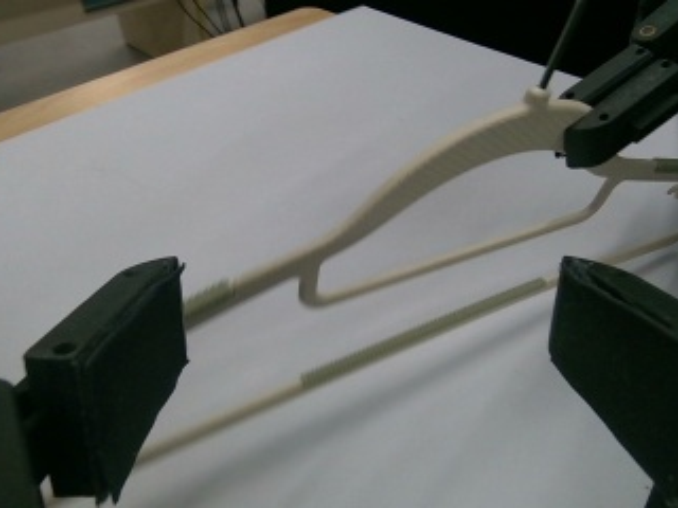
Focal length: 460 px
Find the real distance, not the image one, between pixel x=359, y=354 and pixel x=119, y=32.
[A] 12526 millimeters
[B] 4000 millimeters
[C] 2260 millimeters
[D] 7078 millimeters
C
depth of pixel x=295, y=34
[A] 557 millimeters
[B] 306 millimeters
A
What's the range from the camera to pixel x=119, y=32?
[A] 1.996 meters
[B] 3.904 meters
A
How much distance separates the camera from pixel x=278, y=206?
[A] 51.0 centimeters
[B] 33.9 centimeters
B
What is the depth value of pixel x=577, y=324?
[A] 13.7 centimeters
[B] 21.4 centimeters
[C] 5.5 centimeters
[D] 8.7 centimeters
D
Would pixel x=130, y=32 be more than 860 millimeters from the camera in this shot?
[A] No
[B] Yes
B
